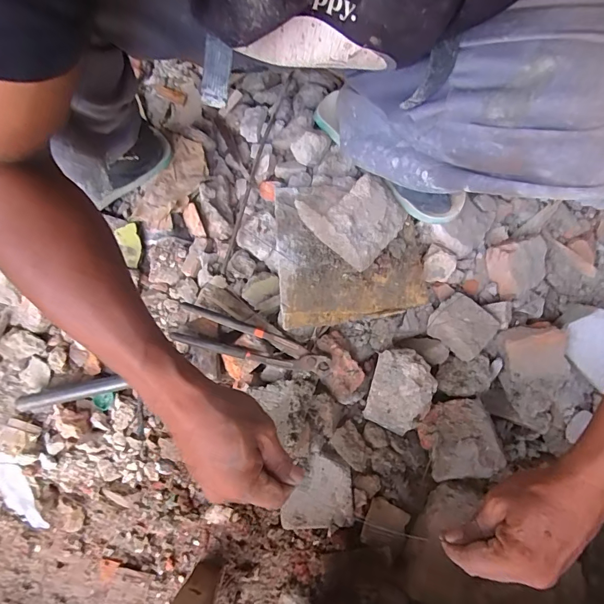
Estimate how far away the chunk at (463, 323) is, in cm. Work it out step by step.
Opposite edges: (437, 307), (487, 345)
Physical span ≈ 9.1 cm
Span in pixels = sqrt((487 - 437)^2 + (345 - 307)^2) = 63 px
Focal length ≈ 400 px
Distance from the camera = focal length * physical span / span in pixels = 400 * 9.1 / 63 = 57.8 cm
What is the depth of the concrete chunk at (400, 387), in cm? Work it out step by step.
Opposite edges: (413, 350), (391, 432)
Physical span ≈ 11.6 cm
Span in pixels = sqrt((413 - 391)^2 + (432 - 350)^2) = 85 px
Distance from the camera = focal length * physical span / span in pixels = 400 * 11.6 / 85 = 54.6 cm
